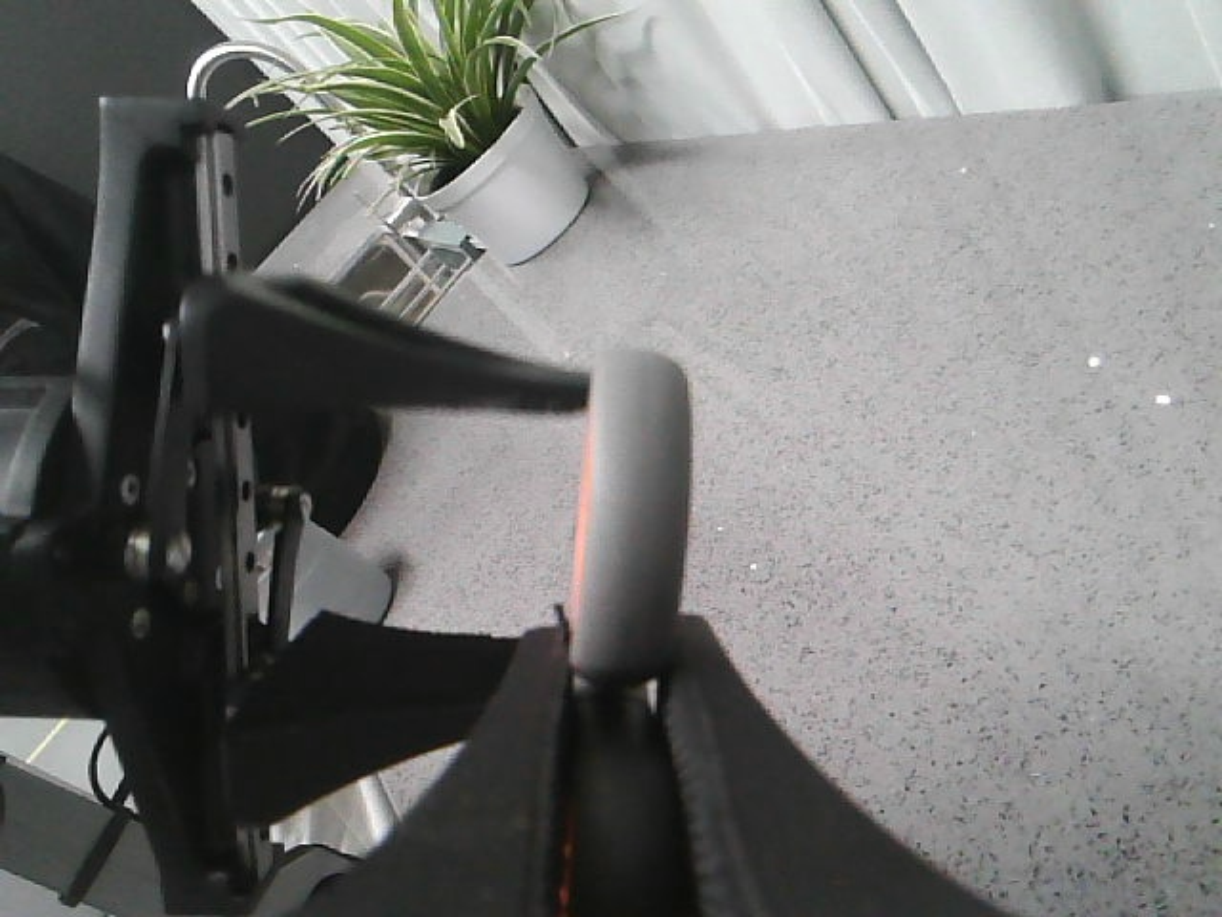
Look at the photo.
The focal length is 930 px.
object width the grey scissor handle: 1.1cm.
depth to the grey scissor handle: 9.4cm.
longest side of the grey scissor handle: 3.5cm.
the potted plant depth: 100.8cm.
